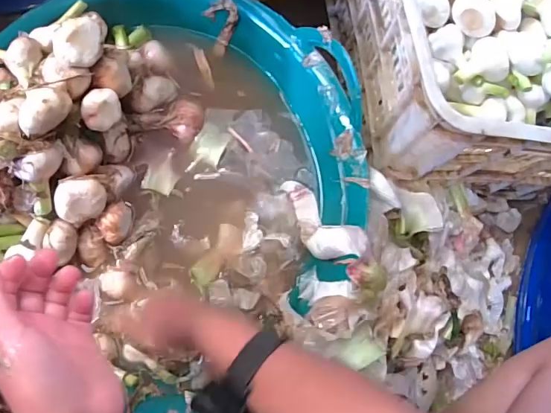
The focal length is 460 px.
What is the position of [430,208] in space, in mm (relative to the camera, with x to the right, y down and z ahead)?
(207, -2, 584)

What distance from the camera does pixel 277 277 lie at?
0.548 meters

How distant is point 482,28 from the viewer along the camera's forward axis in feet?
1.828

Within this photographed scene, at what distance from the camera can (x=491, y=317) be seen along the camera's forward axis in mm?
649

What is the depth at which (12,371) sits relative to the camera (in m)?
0.193

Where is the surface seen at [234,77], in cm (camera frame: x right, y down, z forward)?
(-5.0, -17.2, 59.5)

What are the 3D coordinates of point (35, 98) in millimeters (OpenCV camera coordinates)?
(-233, -115, 404)

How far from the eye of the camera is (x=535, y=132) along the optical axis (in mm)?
402

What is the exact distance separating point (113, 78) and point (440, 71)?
0.446 m

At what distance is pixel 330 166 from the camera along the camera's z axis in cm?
54.9

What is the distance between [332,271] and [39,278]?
34.4 centimetres

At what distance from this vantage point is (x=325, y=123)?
537 mm

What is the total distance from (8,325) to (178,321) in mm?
192

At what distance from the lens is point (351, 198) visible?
507 mm

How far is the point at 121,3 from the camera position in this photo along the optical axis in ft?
1.807
